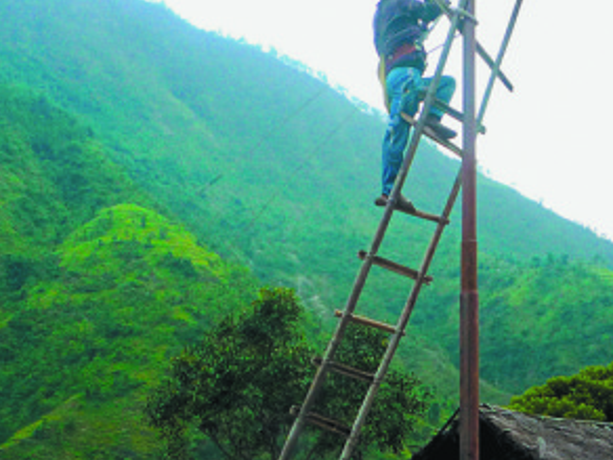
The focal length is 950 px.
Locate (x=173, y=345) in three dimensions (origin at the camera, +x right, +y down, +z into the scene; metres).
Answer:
(-6.35, 5.59, 47.14)

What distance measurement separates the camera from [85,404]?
4492 cm

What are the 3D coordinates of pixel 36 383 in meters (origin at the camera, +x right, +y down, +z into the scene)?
(-12.85, 7.40, 47.74)

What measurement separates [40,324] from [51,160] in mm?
25604

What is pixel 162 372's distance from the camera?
147 feet

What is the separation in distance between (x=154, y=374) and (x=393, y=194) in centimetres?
4017

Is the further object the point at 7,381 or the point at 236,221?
the point at 236,221

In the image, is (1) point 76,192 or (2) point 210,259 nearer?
(2) point 210,259

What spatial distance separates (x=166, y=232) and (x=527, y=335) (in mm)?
25077

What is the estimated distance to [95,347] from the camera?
4847 centimetres

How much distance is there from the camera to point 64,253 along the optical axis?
59.3 m

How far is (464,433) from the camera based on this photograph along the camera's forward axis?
5144mm

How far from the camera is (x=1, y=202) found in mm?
65826

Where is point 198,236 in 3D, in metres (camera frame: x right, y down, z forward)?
(-7.31, 0.45, 67.05)

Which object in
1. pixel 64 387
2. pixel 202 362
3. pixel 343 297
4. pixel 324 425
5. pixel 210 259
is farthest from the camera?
pixel 343 297

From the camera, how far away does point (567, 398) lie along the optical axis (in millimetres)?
29576

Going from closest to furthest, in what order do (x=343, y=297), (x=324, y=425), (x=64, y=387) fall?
(x=324, y=425) → (x=64, y=387) → (x=343, y=297)

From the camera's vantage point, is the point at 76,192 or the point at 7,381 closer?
the point at 7,381

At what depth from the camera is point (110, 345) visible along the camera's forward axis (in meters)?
48.2

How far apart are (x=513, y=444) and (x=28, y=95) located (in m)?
76.5

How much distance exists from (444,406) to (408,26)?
148 feet

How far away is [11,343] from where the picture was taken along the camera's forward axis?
2034 inches

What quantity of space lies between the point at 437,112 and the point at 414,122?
0.23m
